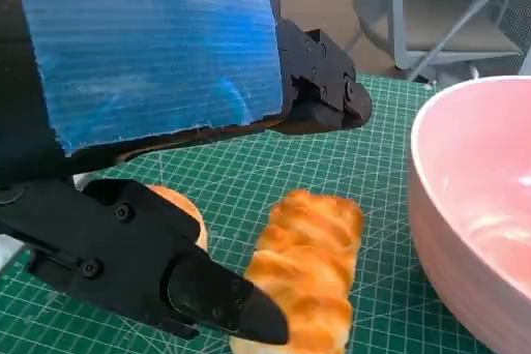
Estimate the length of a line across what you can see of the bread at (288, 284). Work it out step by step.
True size ~ 5.4 cm
Edges: (245, 274), (349, 298)
Apparent size = sqrt((349 - 245)**2 + (298 - 274)**2) = 107 px
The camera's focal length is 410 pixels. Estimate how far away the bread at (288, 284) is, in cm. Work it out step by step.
Depth = focal length * true size / apparent size = 410 * 5.4 / 107 = 20.7 cm
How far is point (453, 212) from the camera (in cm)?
26.8
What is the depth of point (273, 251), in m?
0.221
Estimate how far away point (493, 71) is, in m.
1.571
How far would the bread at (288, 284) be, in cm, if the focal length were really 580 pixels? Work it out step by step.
Depth = focal length * true size / apparent size = 580 * 5.4 / 107 = 29.3 cm
